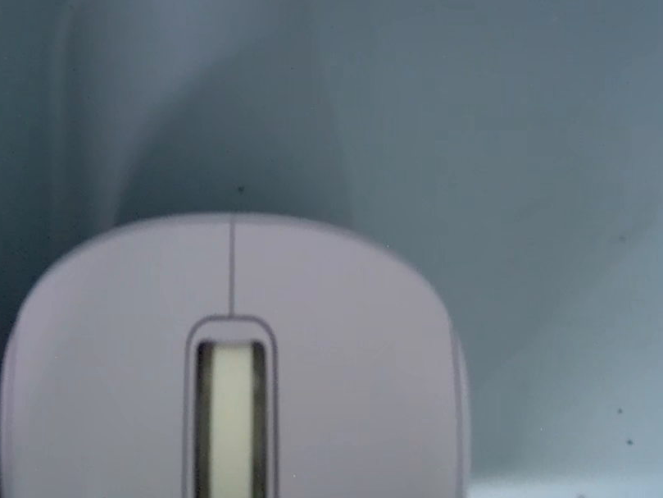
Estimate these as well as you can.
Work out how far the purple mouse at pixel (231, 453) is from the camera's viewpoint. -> About 6.6 centimetres
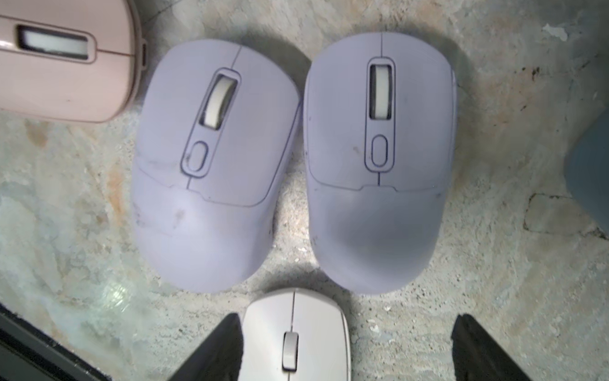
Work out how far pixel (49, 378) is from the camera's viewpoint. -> About 20.9 centimetres
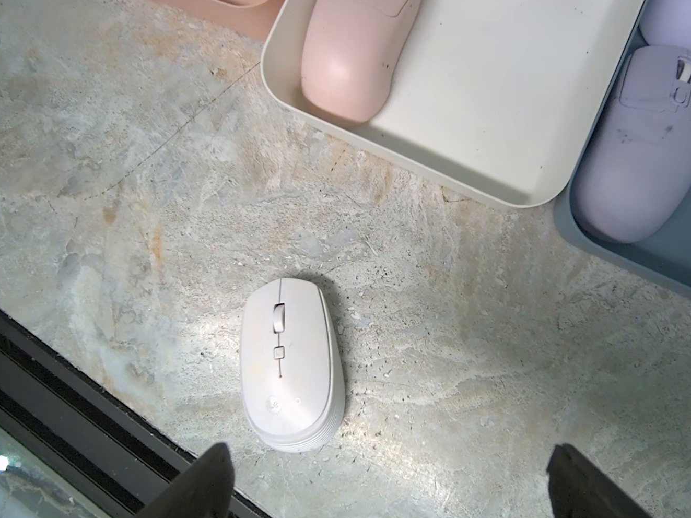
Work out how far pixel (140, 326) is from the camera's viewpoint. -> About 26.3 centimetres
